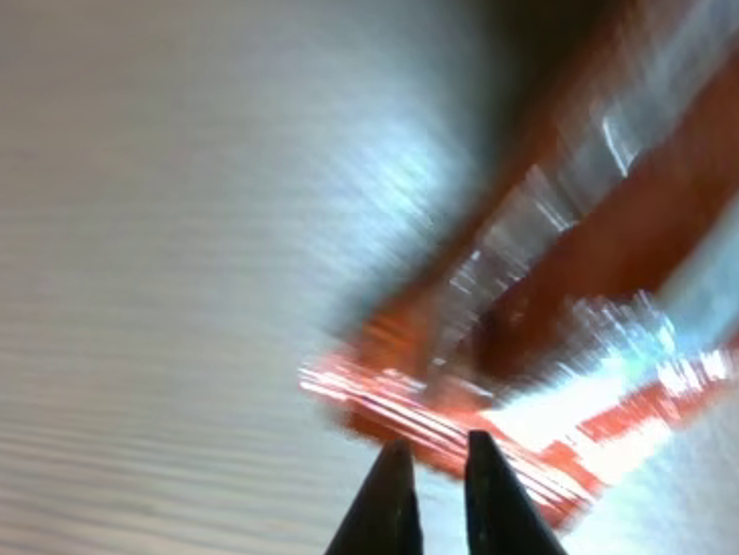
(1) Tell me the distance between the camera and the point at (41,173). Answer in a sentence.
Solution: The point at (41,173) sits about 0.130 m away.
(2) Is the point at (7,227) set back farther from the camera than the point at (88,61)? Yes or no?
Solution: yes
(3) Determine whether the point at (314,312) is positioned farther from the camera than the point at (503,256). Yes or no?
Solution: yes
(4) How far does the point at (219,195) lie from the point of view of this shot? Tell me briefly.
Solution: Somewhere near 0.121 m.
